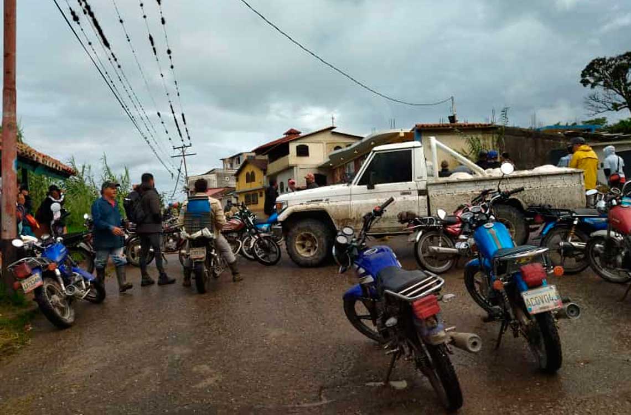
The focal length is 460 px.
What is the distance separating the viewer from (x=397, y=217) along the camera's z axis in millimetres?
7961

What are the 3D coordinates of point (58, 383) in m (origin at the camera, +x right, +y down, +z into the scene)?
(-2.16, 1.48, 3.89)

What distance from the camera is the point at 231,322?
5.31m

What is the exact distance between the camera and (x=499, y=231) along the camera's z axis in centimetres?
384

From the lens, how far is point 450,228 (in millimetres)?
6902

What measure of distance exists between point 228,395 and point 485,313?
116 inches

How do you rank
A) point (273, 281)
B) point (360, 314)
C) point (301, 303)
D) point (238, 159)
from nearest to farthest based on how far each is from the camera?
point (360, 314) < point (301, 303) < point (273, 281) < point (238, 159)

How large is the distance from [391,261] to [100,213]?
4932mm

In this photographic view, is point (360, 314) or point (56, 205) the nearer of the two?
point (360, 314)

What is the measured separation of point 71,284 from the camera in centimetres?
580

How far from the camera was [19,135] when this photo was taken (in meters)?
14.5

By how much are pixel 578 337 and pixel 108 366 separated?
4262 millimetres

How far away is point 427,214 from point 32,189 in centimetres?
1193

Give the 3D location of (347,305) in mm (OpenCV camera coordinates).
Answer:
(282, 852, 4031)

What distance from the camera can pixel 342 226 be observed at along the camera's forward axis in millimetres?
8133

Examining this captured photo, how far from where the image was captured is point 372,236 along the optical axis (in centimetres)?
818

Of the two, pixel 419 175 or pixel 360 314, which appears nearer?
pixel 360 314

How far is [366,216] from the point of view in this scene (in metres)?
4.59

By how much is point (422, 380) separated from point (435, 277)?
37.8 inches

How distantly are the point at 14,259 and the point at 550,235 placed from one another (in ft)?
23.6

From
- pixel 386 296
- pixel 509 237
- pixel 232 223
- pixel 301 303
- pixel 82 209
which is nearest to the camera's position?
pixel 386 296

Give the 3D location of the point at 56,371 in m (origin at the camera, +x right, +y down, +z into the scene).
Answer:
(-2.34, 1.48, 4.18)

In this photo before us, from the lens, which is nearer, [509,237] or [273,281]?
[509,237]
